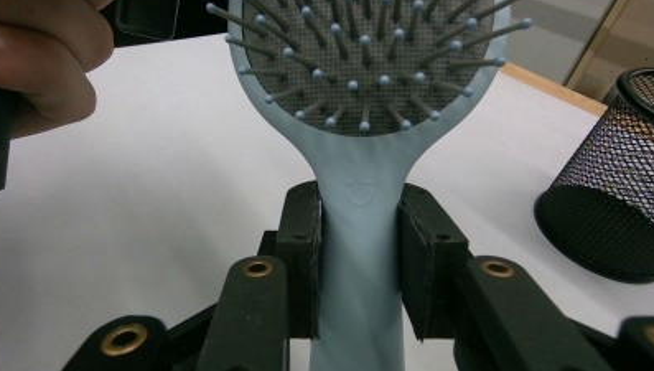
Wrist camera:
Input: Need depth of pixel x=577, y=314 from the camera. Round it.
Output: 20 cm
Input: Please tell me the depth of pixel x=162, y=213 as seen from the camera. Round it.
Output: 22 cm
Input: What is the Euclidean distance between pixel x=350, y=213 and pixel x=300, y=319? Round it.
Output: 3 cm
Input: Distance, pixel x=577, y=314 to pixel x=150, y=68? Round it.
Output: 40 cm
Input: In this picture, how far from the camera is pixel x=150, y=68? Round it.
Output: 36 cm
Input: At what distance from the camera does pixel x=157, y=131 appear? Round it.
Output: 28 cm
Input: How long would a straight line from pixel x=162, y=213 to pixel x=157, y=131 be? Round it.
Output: 9 cm
